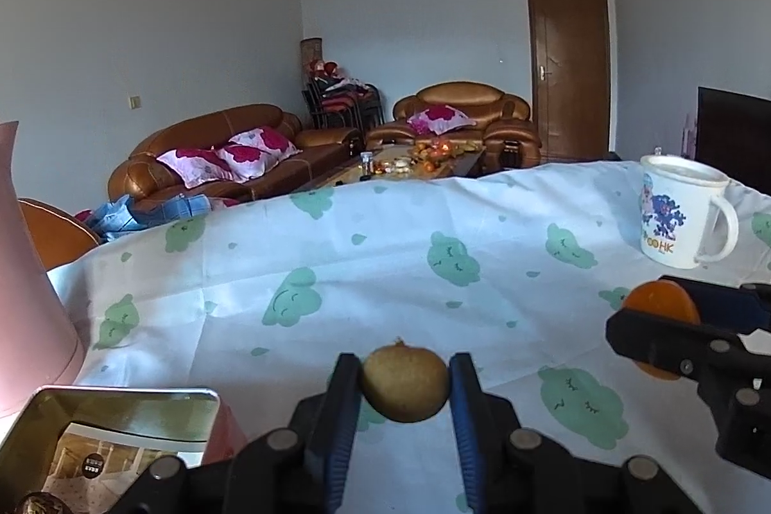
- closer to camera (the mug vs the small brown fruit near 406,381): the small brown fruit
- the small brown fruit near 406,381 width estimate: 2.5 cm
